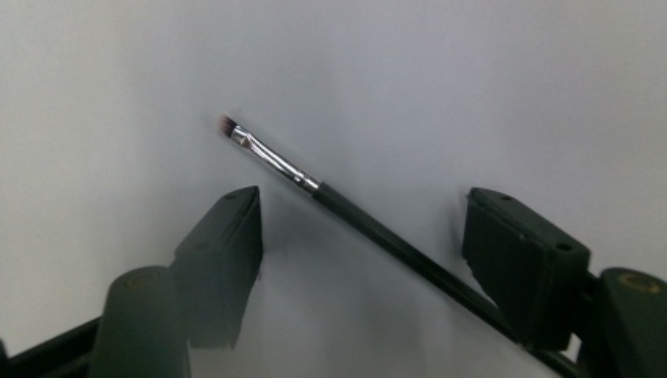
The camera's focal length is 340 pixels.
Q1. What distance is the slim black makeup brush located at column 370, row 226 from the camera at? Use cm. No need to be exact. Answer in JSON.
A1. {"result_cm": 10}

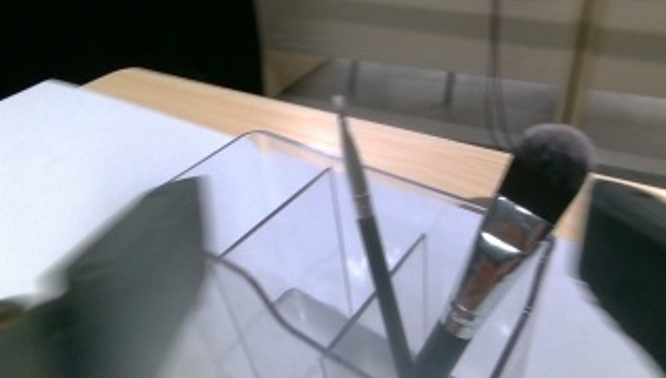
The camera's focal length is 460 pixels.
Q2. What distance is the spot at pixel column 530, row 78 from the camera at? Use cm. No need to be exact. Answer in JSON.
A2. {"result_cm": 129}

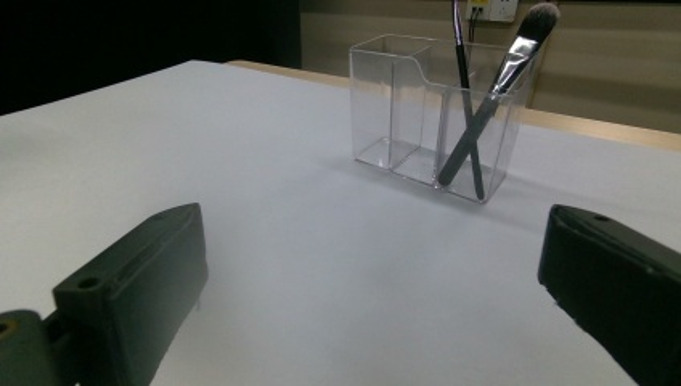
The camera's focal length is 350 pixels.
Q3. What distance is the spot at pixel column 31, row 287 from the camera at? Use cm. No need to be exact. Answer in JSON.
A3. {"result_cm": 22}

